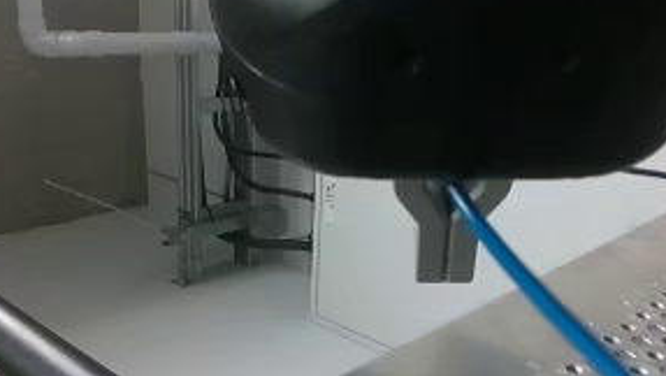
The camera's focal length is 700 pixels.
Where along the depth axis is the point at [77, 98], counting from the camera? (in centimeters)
Roughly 241.8 centimeters from the viewpoint.
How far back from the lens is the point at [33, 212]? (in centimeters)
I'd estimate 239.1 centimeters.
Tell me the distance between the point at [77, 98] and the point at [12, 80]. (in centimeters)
I'd say 20.6 centimeters.
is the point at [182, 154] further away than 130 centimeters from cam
Yes
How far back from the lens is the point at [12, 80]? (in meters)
I'd say 2.269 meters.
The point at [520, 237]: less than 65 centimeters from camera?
No
